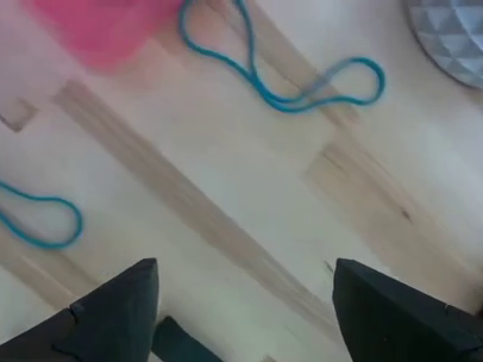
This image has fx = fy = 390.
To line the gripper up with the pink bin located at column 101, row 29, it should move 7.3 cm to the left and 7.6 cm up.
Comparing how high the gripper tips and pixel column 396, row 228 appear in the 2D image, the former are lower.
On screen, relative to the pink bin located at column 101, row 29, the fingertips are lower.
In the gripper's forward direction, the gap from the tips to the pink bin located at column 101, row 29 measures 13.4 cm.
